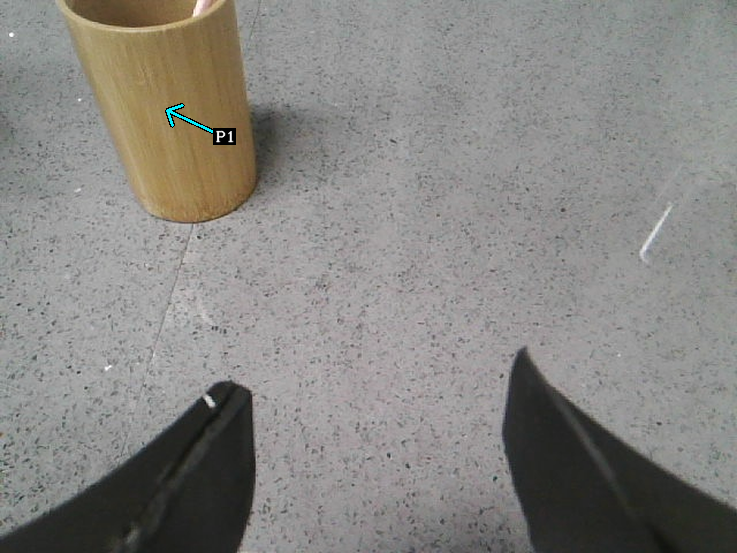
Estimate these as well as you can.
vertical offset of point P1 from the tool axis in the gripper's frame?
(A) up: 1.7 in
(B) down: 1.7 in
(A) up: 1.7 in
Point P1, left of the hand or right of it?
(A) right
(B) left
(B) left
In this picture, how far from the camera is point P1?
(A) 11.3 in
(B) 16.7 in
(A) 11.3 in
